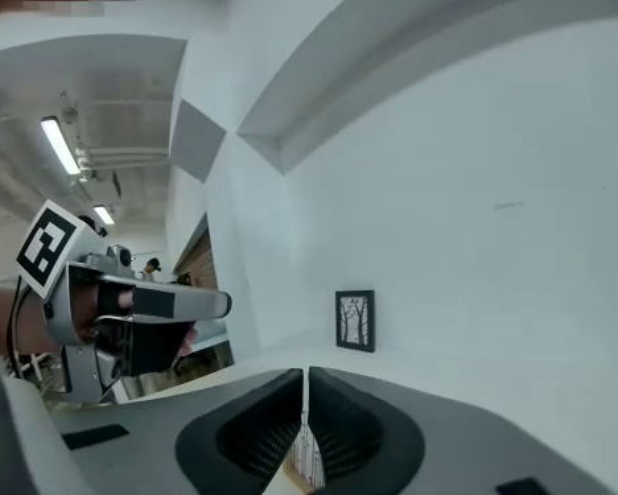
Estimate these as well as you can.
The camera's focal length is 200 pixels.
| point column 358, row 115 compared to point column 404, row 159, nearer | Point column 404, row 159 |
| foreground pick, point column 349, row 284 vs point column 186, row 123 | Point column 349, row 284 |
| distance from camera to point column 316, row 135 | 575 mm |
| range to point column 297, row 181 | 655 mm |
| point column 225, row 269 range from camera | 744 mm |
